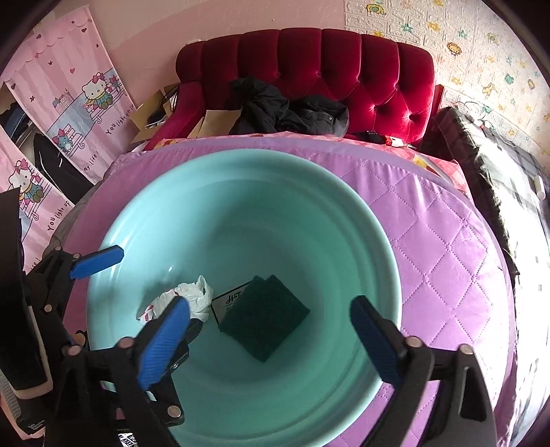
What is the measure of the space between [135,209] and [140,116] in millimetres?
1130

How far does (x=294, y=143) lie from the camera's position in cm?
32.2

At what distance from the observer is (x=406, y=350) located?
62mm

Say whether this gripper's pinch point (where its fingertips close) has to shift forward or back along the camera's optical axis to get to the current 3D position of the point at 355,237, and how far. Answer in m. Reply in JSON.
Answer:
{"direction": "forward", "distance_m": 0.023}

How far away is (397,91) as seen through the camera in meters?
0.631

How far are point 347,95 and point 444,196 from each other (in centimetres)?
73.7

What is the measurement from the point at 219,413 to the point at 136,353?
0.432 ft

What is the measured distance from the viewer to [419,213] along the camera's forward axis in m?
0.232

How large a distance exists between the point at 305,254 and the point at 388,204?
0.140 meters

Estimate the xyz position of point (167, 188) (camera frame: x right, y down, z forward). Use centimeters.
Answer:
(-10.9, -5.3, 19.9)

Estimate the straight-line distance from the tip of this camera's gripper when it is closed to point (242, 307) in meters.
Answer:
0.092

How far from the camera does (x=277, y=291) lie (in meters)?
0.213

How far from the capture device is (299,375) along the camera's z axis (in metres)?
0.165

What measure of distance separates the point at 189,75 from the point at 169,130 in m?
0.337

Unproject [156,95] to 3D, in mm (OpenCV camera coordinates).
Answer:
(-717, -890, 948)

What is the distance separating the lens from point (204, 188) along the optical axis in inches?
8.38

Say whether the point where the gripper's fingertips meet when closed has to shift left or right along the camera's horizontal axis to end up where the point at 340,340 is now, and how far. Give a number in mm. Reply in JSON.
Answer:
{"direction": "right", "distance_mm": 56}

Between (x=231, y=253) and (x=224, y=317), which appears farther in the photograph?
(x=231, y=253)

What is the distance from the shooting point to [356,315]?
0.097 metres

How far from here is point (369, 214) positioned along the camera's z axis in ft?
0.466

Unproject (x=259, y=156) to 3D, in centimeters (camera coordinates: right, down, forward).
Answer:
(-1.1, -7.7, 18.9)

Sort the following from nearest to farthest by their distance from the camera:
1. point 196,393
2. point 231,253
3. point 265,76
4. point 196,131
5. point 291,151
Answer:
1. point 196,393
2. point 231,253
3. point 291,151
4. point 265,76
5. point 196,131

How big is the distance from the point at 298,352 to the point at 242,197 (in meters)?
0.168

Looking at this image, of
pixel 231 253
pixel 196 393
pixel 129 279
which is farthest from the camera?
pixel 231 253

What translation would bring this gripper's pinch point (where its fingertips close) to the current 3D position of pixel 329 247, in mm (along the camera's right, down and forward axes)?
(50, -29, 53)

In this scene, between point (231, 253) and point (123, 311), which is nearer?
point (123, 311)
